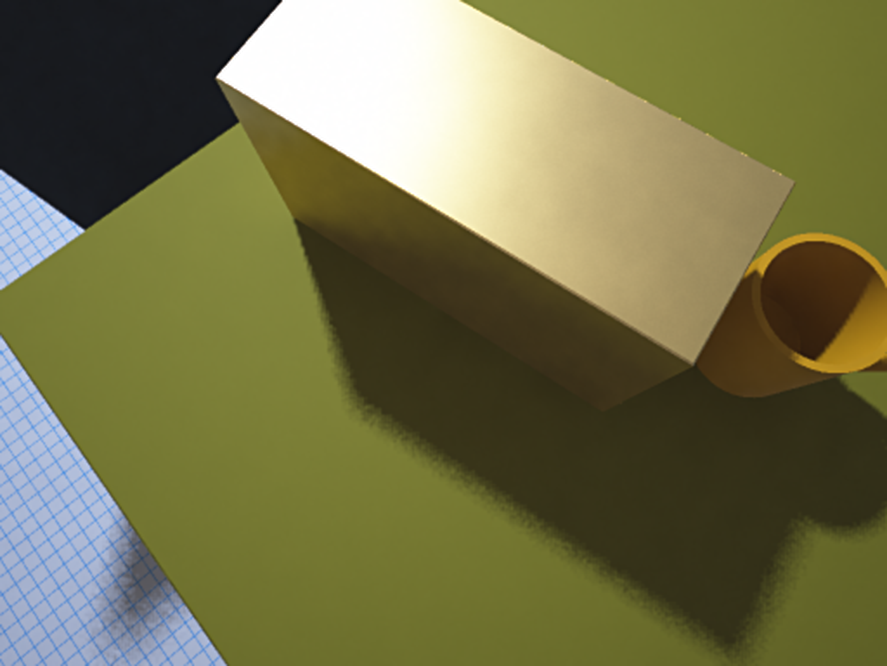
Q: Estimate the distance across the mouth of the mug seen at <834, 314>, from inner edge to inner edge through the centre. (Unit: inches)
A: 2.4
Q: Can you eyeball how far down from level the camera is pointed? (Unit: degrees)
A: 75
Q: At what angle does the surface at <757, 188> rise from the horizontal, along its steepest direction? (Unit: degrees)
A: 0
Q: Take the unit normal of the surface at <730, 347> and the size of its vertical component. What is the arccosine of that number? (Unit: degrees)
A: 89
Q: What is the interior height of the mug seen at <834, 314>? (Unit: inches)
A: 3.0
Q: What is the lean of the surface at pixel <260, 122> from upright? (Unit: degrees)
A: 0
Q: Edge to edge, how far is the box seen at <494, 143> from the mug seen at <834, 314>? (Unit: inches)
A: 0.6
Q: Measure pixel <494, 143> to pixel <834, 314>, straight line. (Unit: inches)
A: 8.6
